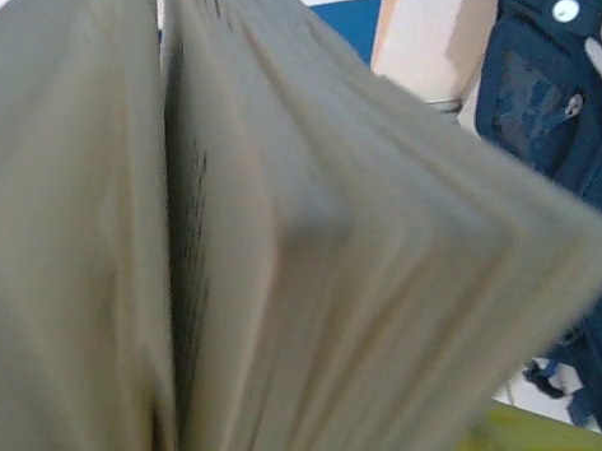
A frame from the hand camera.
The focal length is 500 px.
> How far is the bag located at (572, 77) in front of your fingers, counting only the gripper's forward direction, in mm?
272 mm.
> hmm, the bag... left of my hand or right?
Right.
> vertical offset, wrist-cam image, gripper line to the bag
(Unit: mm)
Up: 20 mm.
